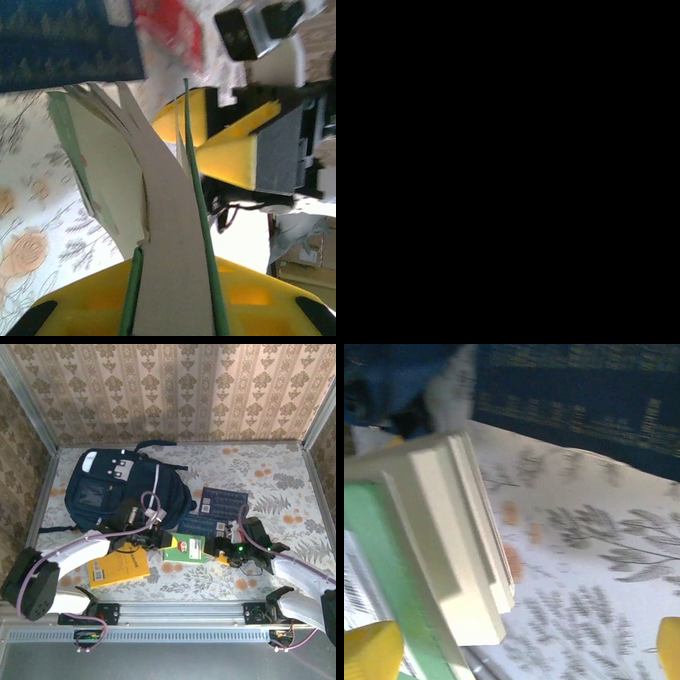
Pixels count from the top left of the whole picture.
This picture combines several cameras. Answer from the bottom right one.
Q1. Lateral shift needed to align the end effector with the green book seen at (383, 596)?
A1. The arm's lateral step to align the jaws with the green book seen at (383, 596) is 5 cm left.

